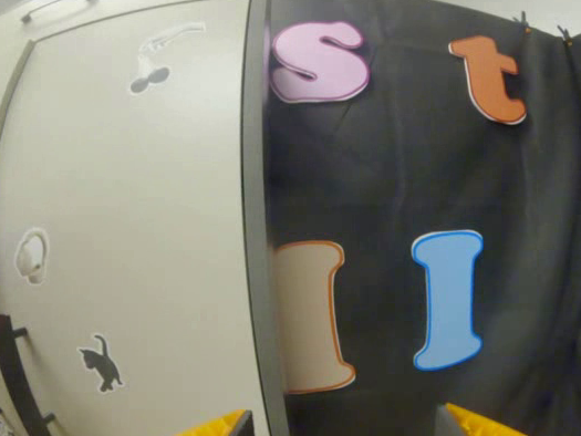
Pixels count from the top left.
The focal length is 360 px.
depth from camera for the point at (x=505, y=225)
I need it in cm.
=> 62
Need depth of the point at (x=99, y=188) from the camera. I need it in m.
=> 0.27
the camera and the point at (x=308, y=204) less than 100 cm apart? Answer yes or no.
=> Yes
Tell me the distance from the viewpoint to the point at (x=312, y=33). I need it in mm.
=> 642
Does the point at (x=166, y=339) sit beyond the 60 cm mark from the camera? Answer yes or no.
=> No
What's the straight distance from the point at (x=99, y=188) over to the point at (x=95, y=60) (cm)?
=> 16
